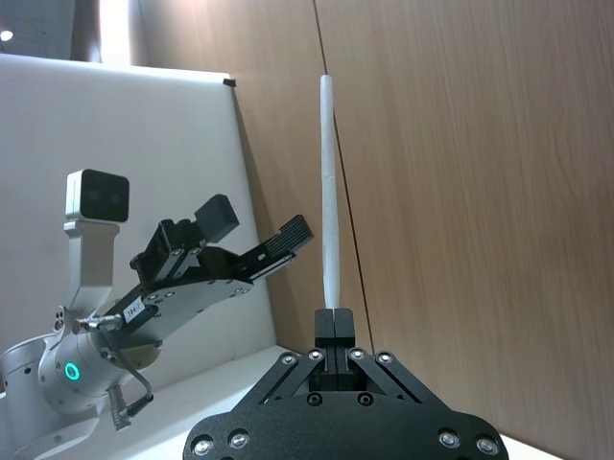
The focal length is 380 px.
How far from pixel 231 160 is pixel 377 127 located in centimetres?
45.5

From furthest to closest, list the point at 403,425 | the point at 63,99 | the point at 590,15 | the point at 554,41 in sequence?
the point at 63,99
the point at 554,41
the point at 590,15
the point at 403,425

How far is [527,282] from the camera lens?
43.0 cm

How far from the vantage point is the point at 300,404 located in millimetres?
110

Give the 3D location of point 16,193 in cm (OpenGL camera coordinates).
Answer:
(-52.7, 6.7, -67.3)

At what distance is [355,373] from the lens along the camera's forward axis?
0.474 feet

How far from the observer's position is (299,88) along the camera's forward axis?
0.715 metres

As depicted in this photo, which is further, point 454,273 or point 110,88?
point 110,88

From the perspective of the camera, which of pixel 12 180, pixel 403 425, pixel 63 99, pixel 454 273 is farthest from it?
pixel 63 99

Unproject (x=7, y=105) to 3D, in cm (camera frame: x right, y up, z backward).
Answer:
(-54.2, 22.4, -67.1)

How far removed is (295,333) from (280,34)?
65.4 cm

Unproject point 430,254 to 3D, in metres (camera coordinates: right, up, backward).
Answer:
(0.173, -0.035, -0.535)

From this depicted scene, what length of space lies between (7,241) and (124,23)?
3.736 ft

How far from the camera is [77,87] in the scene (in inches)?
28.94

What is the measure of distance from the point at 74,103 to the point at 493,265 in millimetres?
794

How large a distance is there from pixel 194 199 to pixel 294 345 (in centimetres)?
42.0

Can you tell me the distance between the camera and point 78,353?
26.0 cm

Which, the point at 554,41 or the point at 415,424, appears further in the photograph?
the point at 554,41

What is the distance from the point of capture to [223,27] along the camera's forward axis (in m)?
0.915

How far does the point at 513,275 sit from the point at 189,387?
0.676 m

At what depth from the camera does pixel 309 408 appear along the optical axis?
0.357 feet

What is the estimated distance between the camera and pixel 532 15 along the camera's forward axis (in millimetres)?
376

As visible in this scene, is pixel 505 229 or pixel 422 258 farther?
pixel 422 258
